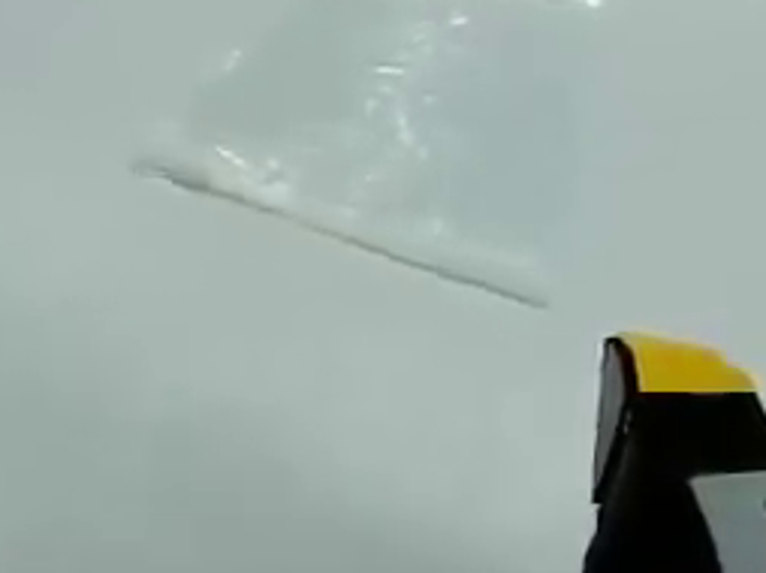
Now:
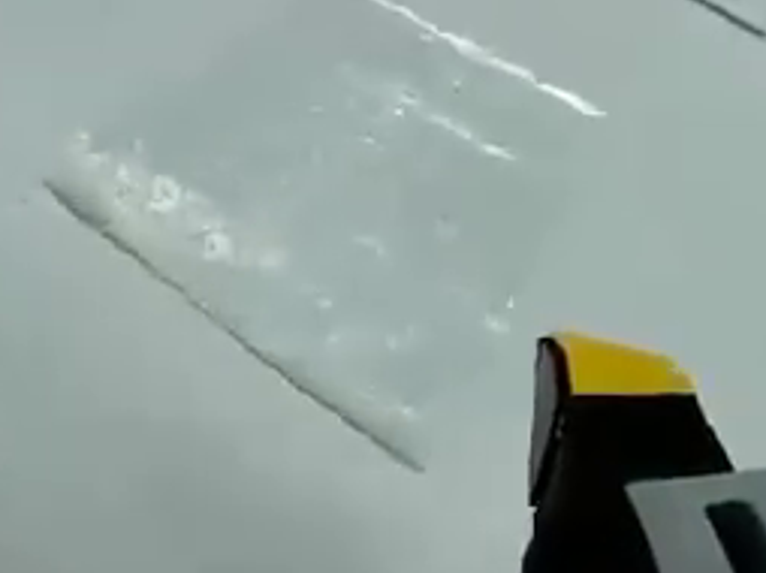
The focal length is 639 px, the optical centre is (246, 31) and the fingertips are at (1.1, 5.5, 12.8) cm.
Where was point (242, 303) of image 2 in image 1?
[346, 216]
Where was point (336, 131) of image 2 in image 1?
[377, 72]
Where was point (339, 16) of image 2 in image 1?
out of view
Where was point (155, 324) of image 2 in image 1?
[279, 251]
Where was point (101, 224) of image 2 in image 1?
[204, 186]
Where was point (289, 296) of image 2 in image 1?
[383, 202]
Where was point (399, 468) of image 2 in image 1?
[521, 308]
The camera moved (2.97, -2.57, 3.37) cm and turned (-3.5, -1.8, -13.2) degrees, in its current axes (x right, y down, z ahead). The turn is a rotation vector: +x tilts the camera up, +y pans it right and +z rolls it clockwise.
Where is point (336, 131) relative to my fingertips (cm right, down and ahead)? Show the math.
In image 1: (377, 72)
Lens distortion: small
With the camera's turn undone = (377, 72) rotated by (3.5, 1.8, 13.2) degrees = (389, 65)
Parallax in y = 65 - 131 = -66 px
Pixels from centre = 65 - 31 = 34 px
Depth = (focal length * move down - pixels from centre * move ahead) / parallax = (639 * (-2.57) - 34 * 3.37) / (-66) = (-1642.23 - 114.58) / (-66) = -1756.81 / (-66) = 26.6 cm
Right of the camera = (x - centre x) * depth / focal length = (336 - 246) * 26.6 / 639 = 3.7 cm
Down from the camera = (y - centre y) * depth / focal length = (131 - 31) * 26.6 / 639 = 4.2 cm
From the fingertips = (right, down, depth) - fingertips = (3.7, 4.2, 26.6) - (1.1, 5.5, 12.8) = (2.6, -1.3, 13.8) cm
Between the fingers? no
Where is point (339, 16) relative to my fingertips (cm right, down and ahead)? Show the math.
In image 1: out of view, so can't triangulate
Depth ~ 32.9 cm
Right of the camera = (x - centre x) * depth / focal length = (339 - 246) * 32.9 / 639 = 4.8 cm
Down from the camera = (y - centre y) * depth / focal length = (16 - 31) * 32.9 / 639 = -0.8 cm
From the fingertips = (right, down, depth) - fingertips = (4.8, -0.8, 32.9) - (1.1, 5.5, 12.8) = (3.7, -6.3, 20.1) cm
Between the fingers? no
